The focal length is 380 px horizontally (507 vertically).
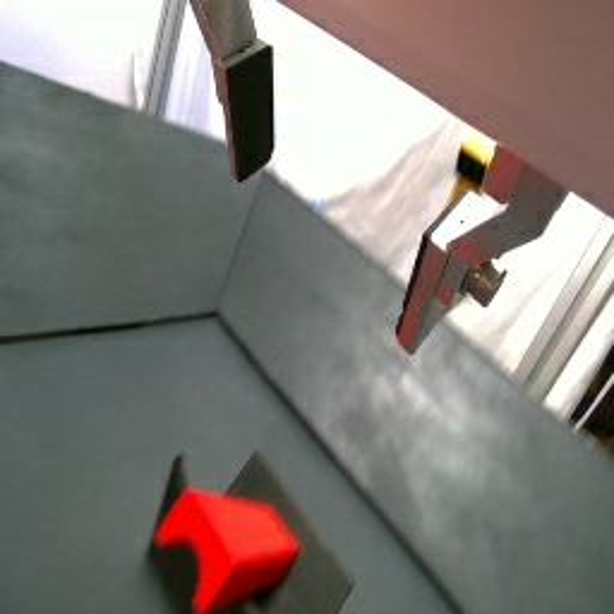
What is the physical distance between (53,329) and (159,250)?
14.5 centimetres

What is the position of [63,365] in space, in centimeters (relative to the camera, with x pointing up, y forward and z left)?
(-4.1, 36.5, 23.2)

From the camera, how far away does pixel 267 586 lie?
29.4 centimetres

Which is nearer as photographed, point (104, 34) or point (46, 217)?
point (46, 217)

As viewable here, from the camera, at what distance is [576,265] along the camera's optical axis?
493mm

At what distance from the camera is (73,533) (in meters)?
0.265

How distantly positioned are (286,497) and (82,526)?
0.157 meters

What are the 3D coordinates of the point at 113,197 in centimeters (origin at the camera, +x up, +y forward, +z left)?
(9.9, 44.2, 22.0)

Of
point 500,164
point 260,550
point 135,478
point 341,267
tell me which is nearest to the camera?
point 500,164

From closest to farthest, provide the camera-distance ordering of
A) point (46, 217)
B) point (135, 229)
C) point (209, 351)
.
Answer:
point (46, 217) → point (135, 229) → point (209, 351)

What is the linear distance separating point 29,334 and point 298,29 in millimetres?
609

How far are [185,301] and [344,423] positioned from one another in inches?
9.52

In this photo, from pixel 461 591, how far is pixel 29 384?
0.437 meters

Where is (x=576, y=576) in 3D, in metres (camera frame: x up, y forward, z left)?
(-0.197, 0.367, -0.272)

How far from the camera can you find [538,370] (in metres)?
0.487

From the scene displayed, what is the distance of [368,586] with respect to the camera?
346mm

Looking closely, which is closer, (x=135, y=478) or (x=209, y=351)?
(x=135, y=478)

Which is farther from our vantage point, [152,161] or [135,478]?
[152,161]

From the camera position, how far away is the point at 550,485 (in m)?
0.402

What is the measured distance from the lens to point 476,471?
0.417 metres

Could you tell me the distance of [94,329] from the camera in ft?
1.375

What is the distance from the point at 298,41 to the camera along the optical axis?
2.347ft

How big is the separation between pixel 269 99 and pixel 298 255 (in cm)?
43.6
